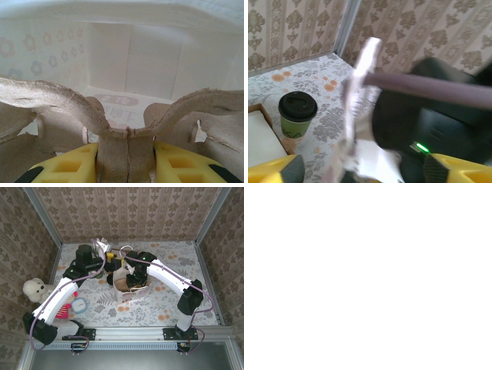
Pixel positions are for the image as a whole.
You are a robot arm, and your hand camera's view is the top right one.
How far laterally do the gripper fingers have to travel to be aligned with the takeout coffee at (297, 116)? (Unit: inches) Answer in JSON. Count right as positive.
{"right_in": -5.7}
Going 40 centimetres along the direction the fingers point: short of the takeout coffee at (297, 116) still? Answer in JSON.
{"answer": false}
